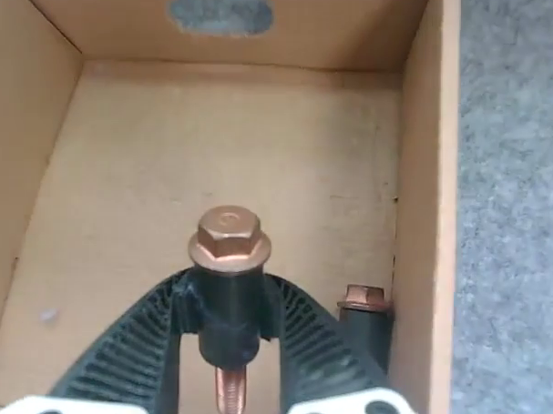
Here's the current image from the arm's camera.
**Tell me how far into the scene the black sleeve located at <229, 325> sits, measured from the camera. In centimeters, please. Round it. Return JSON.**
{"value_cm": 11}

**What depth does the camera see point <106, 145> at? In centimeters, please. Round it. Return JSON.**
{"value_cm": 23}

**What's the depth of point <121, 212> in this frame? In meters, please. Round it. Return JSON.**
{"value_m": 0.21}

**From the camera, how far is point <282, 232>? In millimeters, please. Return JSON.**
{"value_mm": 194}

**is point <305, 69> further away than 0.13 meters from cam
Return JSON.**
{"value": true}

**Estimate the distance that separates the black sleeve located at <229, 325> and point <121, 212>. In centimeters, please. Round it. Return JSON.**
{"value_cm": 13}

